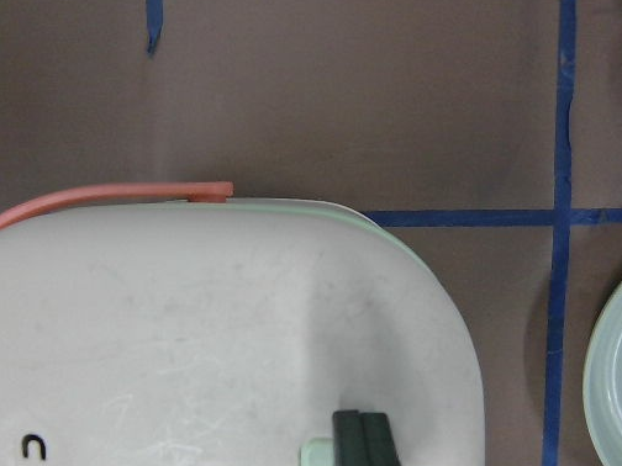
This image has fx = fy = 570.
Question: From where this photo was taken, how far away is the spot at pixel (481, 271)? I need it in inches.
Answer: 13.8 inches or so.

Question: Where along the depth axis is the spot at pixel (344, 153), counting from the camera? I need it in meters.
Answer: Estimated at 0.347 meters.

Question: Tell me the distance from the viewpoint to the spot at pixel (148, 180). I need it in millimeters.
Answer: I'd say 355 millimeters.

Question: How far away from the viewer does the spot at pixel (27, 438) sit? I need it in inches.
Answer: The spot at pixel (27, 438) sits about 7.2 inches away.

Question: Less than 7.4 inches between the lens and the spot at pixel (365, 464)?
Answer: Yep

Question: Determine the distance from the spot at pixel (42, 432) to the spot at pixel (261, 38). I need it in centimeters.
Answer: 24.7 centimeters or so.

